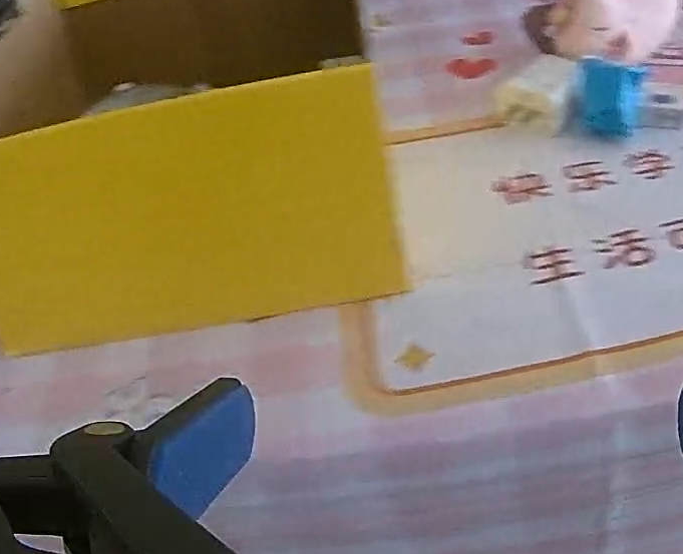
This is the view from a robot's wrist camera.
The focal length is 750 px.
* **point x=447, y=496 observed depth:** 29.9 centimeters
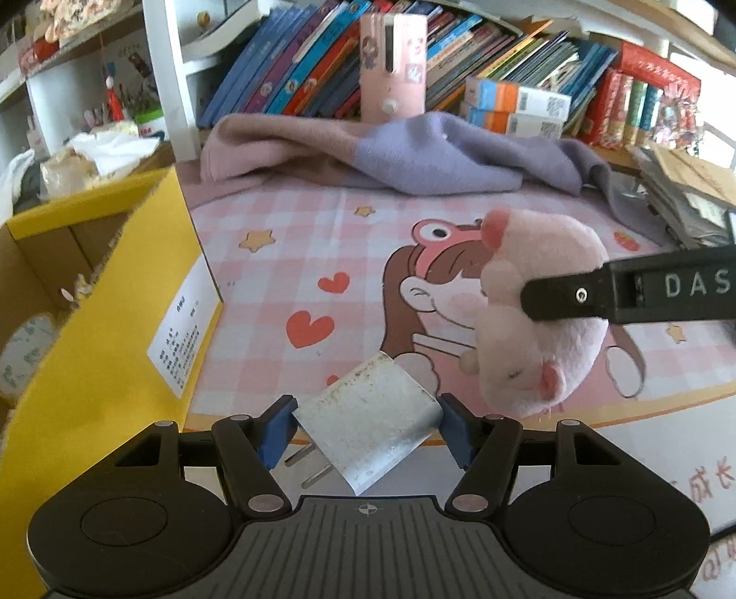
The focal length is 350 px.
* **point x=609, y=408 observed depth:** 18.1 centimeters
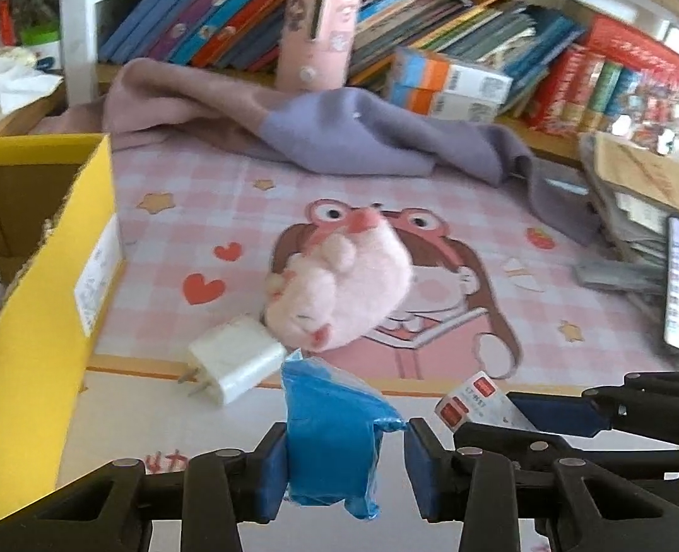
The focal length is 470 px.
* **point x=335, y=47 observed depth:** 50.0 centimeters
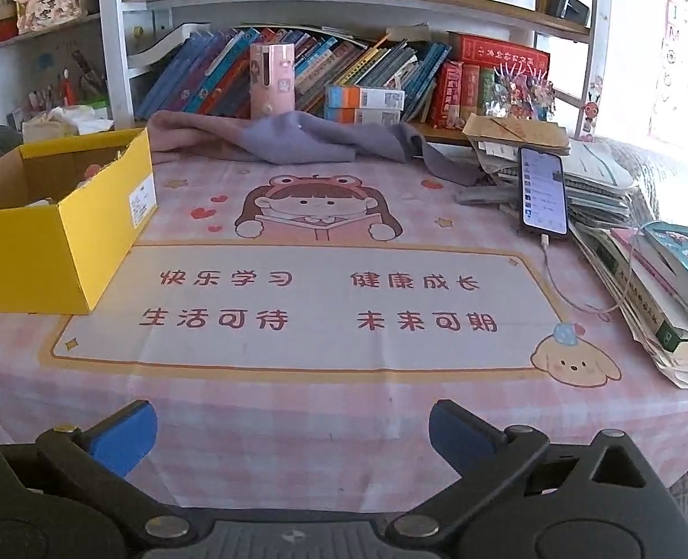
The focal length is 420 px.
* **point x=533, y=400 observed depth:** 31.2 centimeters
